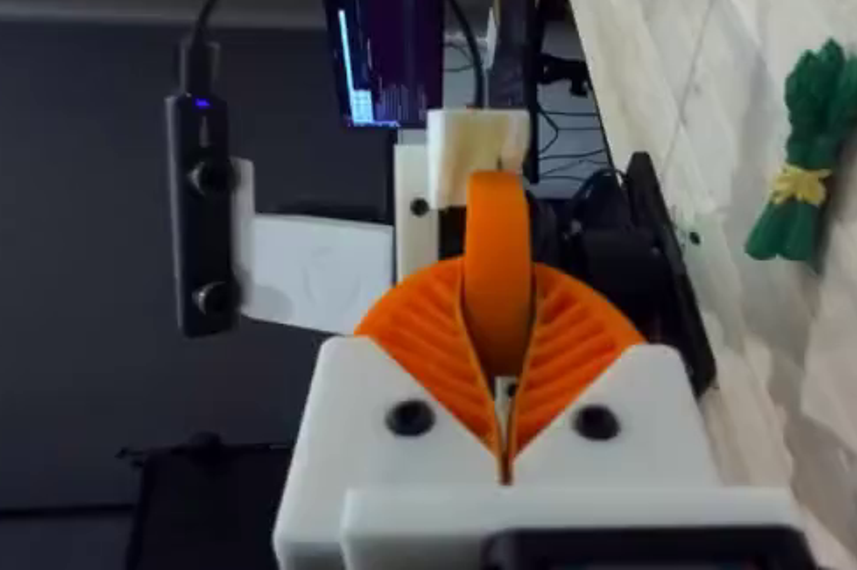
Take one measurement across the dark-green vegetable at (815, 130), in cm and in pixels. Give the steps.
True size: about 9.9 cm
Opposite edges: (765, 259), (847, 51)
Apparent size = sqrt((847 - 765)^2 + (259 - 51)^2) = 224 px
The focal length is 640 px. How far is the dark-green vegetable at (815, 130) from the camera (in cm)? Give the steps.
Depth = focal length * true size / apparent size = 640 * 9.9 / 224 = 28.3 cm
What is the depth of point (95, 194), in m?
2.212
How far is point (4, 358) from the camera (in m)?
1.957
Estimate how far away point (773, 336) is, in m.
0.342
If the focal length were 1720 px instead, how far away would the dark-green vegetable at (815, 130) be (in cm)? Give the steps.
Depth = focal length * true size / apparent size = 1720 * 9.9 / 224 = 76.0 cm
